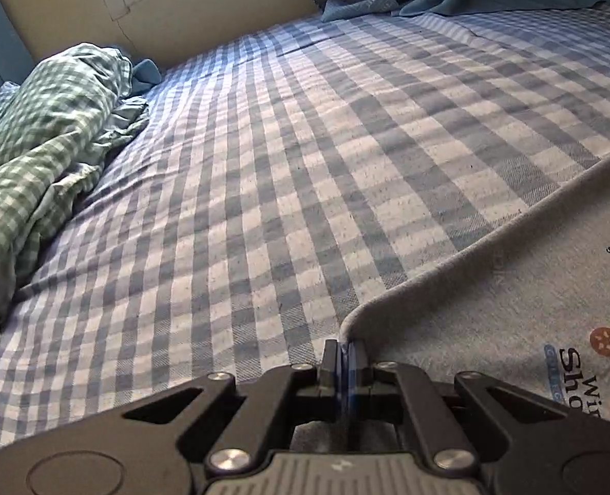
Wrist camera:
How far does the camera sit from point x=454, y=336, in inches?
Approximately 6.4 inches
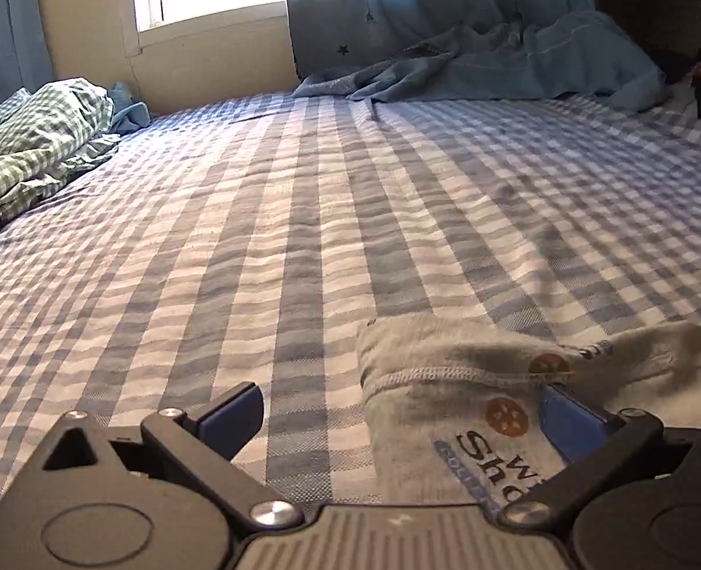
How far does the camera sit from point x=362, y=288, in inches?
Approximately 11.2 inches
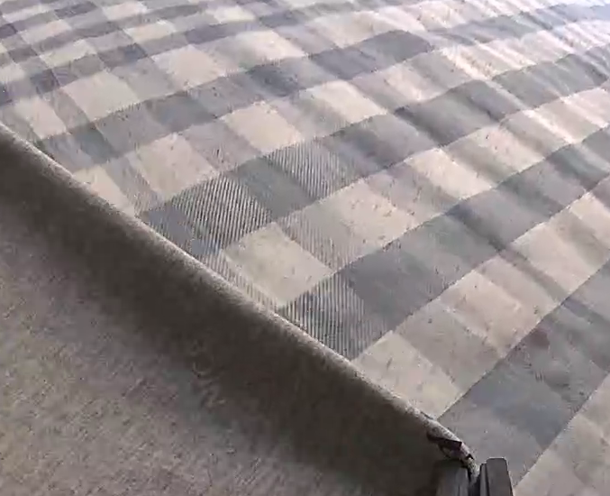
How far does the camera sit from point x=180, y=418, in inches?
Approximately 6.6 inches
